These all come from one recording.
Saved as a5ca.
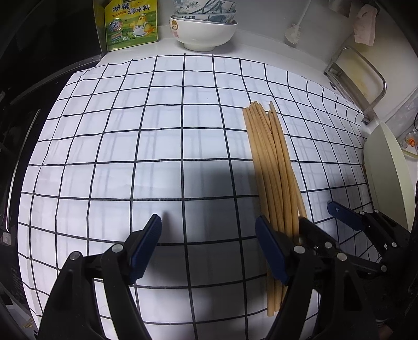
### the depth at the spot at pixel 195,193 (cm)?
About 14.4 centimeters.

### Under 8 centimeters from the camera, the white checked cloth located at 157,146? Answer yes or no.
No.

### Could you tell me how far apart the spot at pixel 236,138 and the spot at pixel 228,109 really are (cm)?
About 4.7 centimeters.

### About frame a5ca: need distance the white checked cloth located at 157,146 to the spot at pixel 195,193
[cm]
About 6.2 centimeters.

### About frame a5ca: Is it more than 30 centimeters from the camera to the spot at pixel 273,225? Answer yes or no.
No.

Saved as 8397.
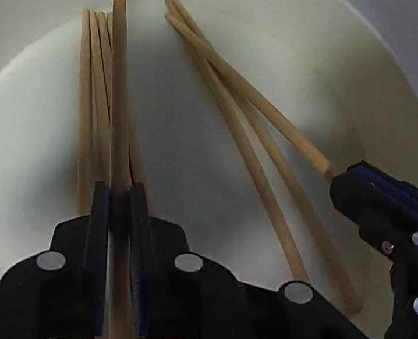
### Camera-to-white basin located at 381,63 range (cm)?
About 20.7 centimeters.

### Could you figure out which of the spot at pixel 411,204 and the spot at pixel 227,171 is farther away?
The spot at pixel 227,171.

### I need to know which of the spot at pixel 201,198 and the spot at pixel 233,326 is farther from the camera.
The spot at pixel 201,198.

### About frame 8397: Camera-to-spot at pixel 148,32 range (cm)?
About 21.7 centimeters.

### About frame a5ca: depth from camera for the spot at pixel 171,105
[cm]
About 18.1 centimeters.

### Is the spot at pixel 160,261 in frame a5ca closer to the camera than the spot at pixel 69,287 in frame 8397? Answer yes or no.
No.

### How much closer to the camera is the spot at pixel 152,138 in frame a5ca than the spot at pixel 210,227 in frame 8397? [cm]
3.5 centimeters.

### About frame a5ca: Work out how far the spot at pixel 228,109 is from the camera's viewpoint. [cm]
About 19.2 centimeters.

